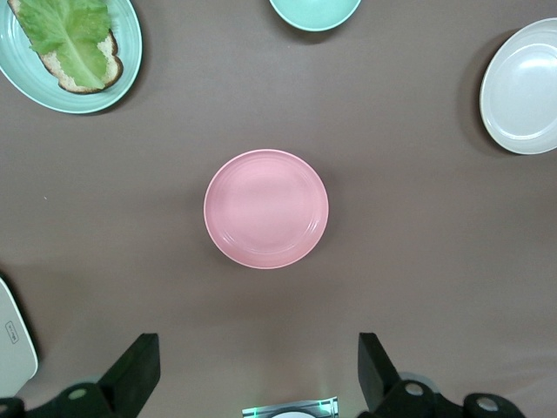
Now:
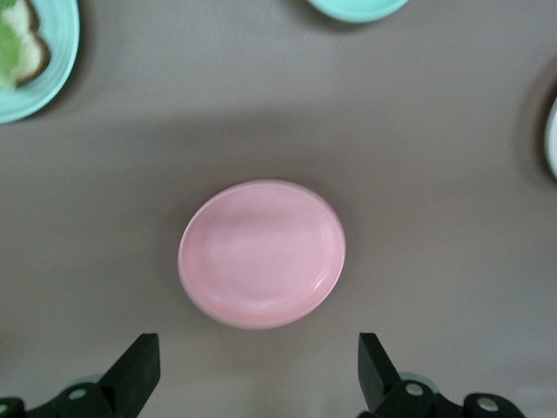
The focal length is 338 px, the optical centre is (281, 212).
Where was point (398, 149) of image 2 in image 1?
[364, 124]
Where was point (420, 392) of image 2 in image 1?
on the gripper
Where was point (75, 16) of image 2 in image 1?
[139, 43]
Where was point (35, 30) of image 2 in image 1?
[115, 54]
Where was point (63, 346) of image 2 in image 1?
[120, 285]
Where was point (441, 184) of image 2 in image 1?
[403, 151]
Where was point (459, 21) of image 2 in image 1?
[398, 29]
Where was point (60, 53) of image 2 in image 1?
[129, 67]
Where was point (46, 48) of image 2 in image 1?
[121, 65]
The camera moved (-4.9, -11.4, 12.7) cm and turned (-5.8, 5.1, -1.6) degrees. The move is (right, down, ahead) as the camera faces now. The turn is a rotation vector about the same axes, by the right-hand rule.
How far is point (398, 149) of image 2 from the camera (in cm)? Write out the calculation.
Match in image 1: (364, 124)
Lens distortion: small
Corrected for the turn = (364, 124) rotated by (5.8, -5.1, 1.6) degrees = (338, 90)
Shift in x = 338 − 398 = -60 px
Pixels from centre = 338 − 281 = 57 px
Depth = (focal length × move right − pixels from centre × move ahead) ÷ shift = (338 × (-4.9) − 57 × 12.7) ÷ (-60) = (-1656.2 − 723.9) ÷ (-60) = -2380.1 ÷ (-60) = 39.7 cm
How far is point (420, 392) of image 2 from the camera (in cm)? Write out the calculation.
Match in image 1: it moves with the camera, so can't triangulate
Depth ≈ 10.1 cm
